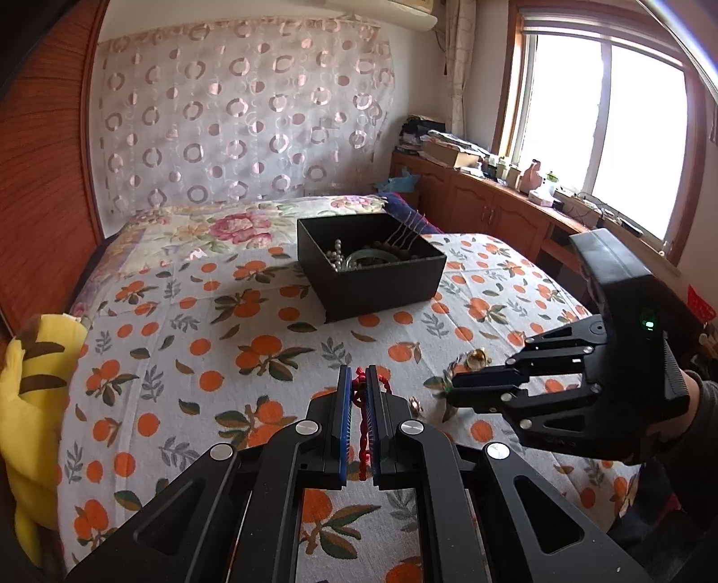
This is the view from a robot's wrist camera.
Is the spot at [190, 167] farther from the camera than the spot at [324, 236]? Yes
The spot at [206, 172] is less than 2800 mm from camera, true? Yes
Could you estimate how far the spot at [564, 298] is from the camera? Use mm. 365 mm
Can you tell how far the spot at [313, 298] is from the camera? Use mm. 290 mm
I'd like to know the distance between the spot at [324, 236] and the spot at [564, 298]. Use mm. 391 mm
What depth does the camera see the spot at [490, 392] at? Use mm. 166 mm
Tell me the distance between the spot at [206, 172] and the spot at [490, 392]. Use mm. 2131 mm
